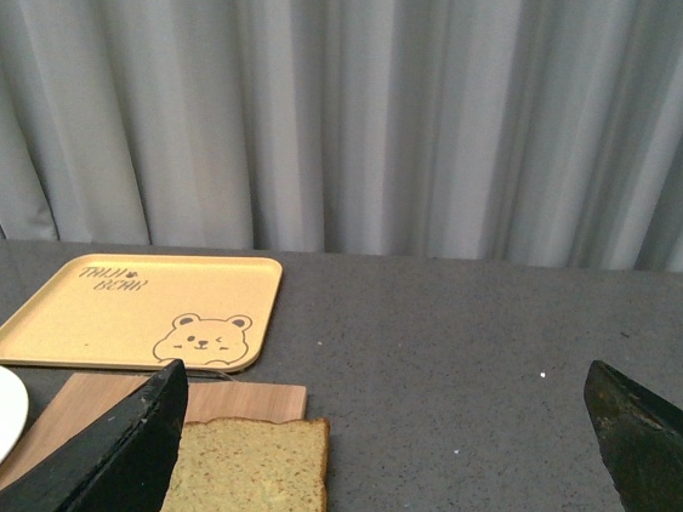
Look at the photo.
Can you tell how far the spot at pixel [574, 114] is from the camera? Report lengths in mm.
618mm.
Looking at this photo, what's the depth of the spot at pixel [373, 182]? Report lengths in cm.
68.9cm.
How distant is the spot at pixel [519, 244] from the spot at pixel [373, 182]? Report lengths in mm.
247mm.
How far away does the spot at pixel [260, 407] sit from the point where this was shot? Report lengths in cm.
44.3cm.
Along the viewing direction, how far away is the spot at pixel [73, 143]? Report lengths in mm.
646mm.
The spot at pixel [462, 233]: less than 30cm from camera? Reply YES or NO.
NO.
